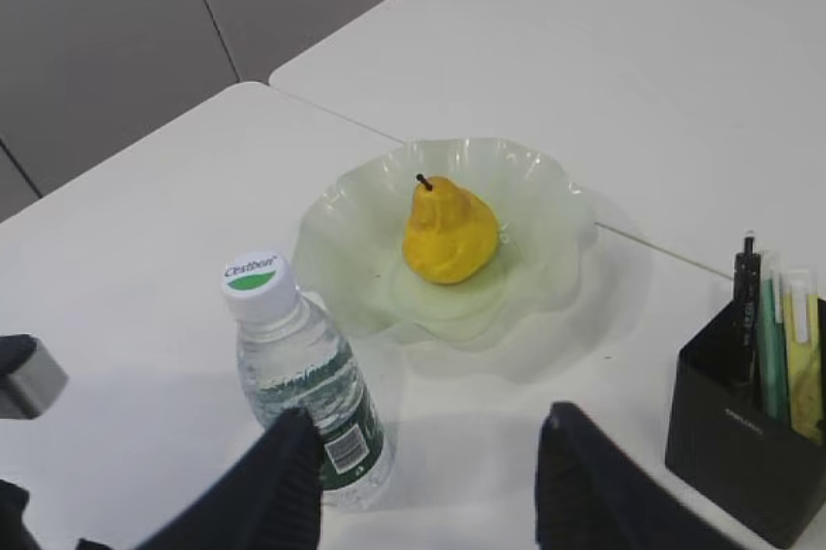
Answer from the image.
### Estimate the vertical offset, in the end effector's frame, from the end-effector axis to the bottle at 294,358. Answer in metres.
down by 0.100 m

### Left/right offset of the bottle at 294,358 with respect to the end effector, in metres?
left by 0.059 m

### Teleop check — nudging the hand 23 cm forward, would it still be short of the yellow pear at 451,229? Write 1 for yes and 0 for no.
1

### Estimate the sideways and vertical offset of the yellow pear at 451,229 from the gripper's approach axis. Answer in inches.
right by 1.0 in; down by 3.9 in

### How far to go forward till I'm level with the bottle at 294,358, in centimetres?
roughly 18.9 cm

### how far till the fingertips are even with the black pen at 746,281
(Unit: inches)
roughly 8.0 in

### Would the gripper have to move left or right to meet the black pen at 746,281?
right

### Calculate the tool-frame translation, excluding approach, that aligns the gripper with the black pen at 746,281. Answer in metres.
right by 0.160 m; down by 0.068 m

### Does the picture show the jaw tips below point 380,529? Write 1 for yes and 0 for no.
0

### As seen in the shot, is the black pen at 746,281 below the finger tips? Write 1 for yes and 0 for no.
0

